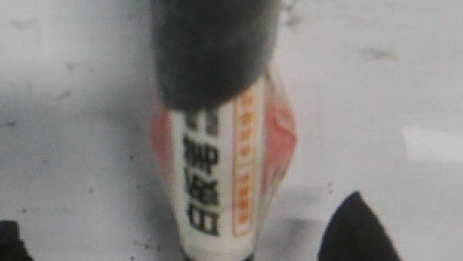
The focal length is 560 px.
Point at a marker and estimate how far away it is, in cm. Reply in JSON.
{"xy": [224, 131], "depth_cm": 8.9}
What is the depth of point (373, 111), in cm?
11.7
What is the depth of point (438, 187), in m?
0.128
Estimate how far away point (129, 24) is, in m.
0.109
